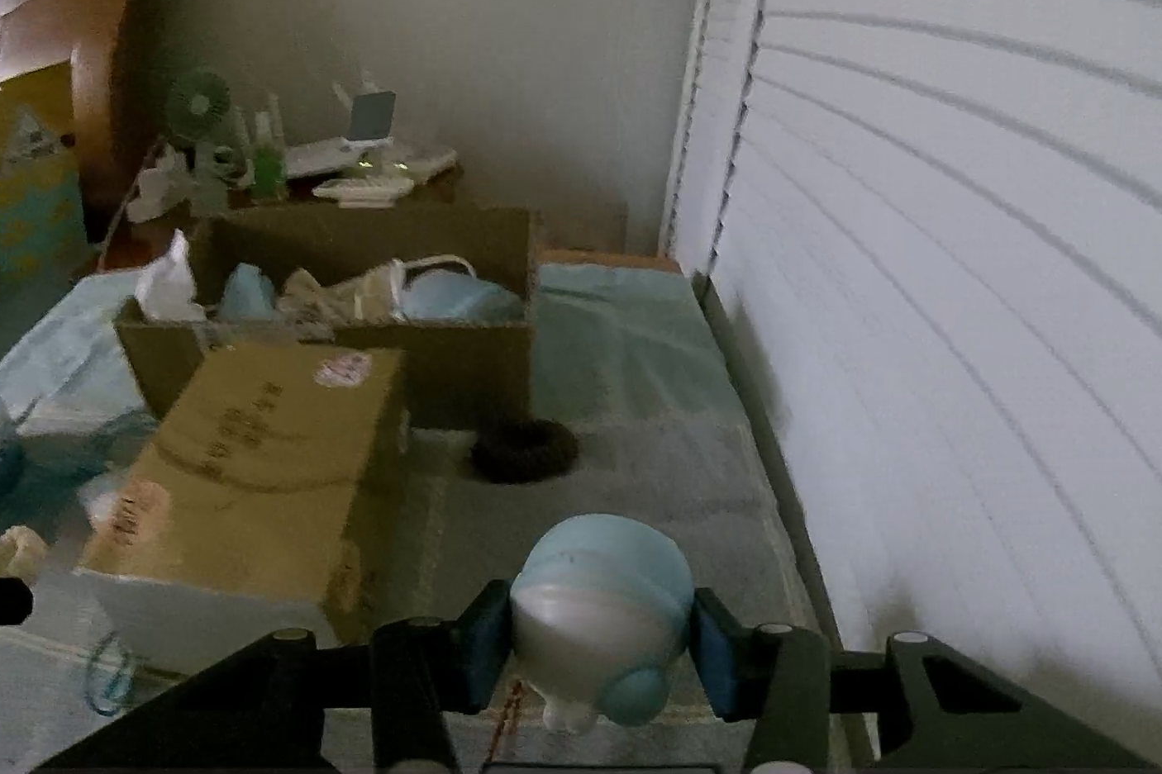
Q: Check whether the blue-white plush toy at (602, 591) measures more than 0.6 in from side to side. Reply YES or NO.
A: YES
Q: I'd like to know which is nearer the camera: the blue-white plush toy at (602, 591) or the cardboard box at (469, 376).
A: the blue-white plush toy
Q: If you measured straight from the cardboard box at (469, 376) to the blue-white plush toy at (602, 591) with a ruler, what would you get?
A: 7 in
